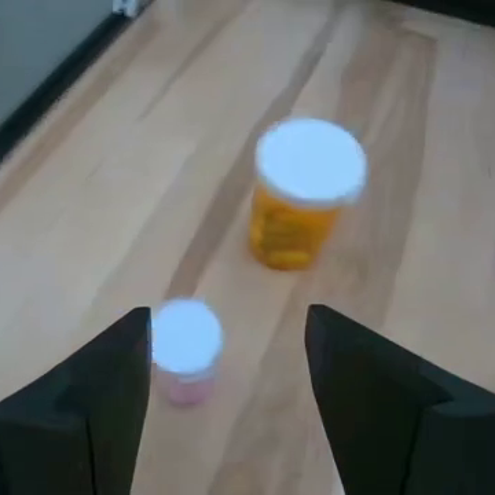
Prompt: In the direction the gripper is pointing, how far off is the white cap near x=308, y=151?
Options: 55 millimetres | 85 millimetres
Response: 85 millimetres

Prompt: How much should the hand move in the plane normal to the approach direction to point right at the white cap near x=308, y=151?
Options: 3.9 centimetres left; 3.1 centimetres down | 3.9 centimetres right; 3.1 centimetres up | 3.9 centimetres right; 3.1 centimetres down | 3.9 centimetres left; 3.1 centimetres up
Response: 3.9 centimetres right; 3.1 centimetres up

